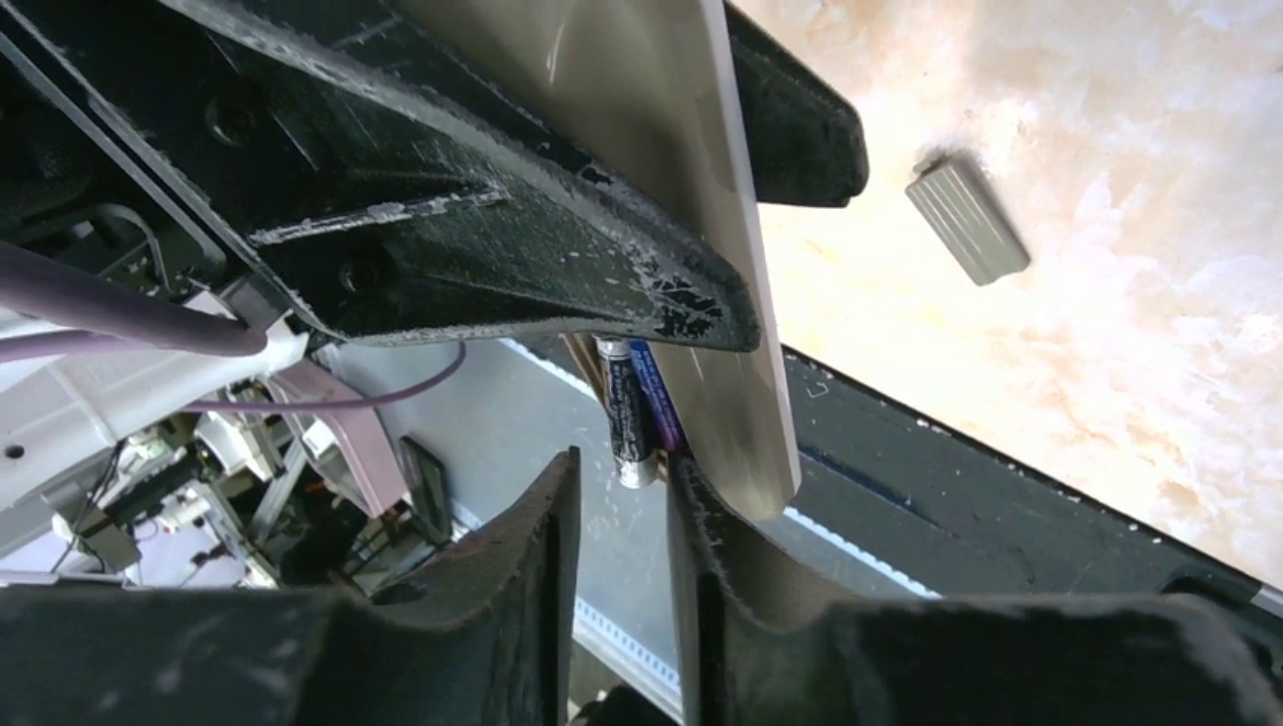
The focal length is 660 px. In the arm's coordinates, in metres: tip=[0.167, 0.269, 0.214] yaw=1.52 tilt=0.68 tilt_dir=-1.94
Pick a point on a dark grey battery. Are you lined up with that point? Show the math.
Dark grey battery: pixel (634, 446)
Going straight down, the gripper lands at: (625, 457)
Gap right in the picture ≈ 0.003 m
Gap up in the picture ≈ 0.005 m
Picture right, in the arm's axes = (cos(yaw), sin(yaw)) = (cos(1.52), sin(1.52)) = (0.051, 0.999)
Picture up, in the arm's axes = (-sin(yaw), cos(yaw)) = (-0.999, 0.051)
Move = gap right × picture right + gap up × picture up = 0.003 × (0.051, 0.999) + 0.005 × (-0.999, 0.051) = (-0.005, 0.003) m
Goal = tip + move = (0.167, 0.269) + (-0.005, 0.003) = (0.162, 0.272) m
Length of the move = √((-0.005)² + 0.003²) = 0.006 m
Lined up (within 0.02 m)? 0.006 < 0.02, so yes
